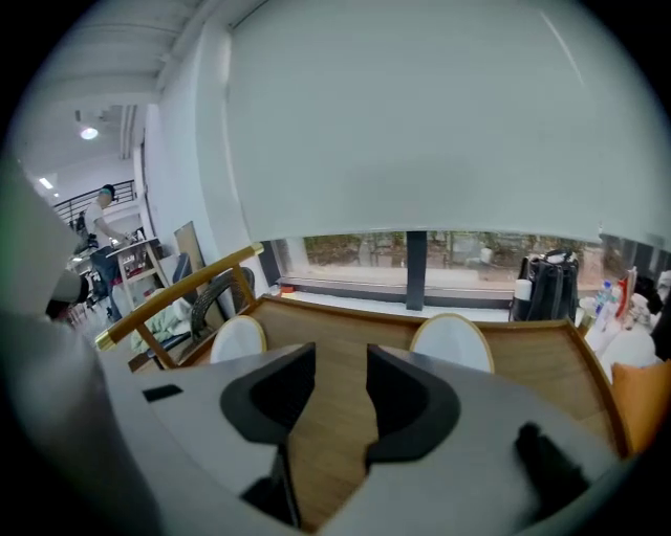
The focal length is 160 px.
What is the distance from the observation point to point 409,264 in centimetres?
59.8

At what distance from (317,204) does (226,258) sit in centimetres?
41.6

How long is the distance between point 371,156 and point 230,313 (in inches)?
50.79

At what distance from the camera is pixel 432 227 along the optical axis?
1.541 feet

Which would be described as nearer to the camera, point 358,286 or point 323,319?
point 323,319

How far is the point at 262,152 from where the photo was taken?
2.014 feet

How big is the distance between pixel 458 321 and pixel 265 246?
1080mm

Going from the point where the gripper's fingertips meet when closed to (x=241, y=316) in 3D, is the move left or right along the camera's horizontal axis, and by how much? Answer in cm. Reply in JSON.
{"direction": "left", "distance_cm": 19.9}

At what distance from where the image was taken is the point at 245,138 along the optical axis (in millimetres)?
619

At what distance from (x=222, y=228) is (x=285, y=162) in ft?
1.655

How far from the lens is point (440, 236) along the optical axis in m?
0.657

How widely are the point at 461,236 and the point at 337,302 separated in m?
0.697

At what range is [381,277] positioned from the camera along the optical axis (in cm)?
85.6

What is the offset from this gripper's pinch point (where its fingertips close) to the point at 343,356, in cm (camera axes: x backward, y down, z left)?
(-10.2, 7.5, -1.3)

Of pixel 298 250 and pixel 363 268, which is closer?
pixel 363 268

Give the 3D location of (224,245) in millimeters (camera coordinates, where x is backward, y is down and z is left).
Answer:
(-771, -119, 638)

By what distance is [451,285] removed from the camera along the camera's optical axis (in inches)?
26.95

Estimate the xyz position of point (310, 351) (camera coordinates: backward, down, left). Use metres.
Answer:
(-0.092, 0.053, 0.018)

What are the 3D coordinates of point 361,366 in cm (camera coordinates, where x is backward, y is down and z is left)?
(-18.8, 13.3, -3.0)

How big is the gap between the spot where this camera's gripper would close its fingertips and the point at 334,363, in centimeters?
12.4

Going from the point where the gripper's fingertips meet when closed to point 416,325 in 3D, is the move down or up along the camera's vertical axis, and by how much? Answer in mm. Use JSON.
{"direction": "down", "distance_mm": 40}

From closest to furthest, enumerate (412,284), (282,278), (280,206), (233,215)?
(412,284) → (280,206) → (233,215) → (282,278)

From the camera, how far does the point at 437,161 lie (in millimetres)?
384

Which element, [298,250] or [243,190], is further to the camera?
[298,250]

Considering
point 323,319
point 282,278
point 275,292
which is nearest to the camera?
point 323,319

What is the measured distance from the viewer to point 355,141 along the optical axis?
1.498ft

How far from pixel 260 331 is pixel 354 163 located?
56.6cm
